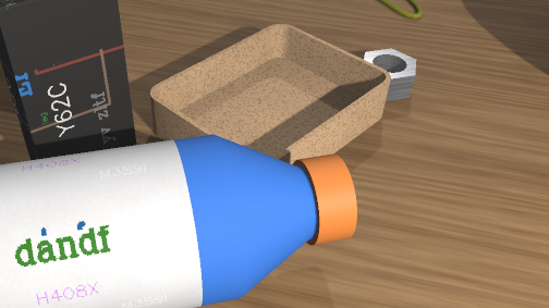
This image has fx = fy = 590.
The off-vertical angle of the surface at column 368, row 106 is 0°.
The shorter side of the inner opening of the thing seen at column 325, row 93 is 2.7 inches.
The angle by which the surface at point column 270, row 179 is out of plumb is 57°.
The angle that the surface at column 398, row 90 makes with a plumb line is 0°.
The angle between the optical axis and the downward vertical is 50°.
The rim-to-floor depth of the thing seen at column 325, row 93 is 0.7 inches.
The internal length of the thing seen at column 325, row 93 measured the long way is 3.5 inches.
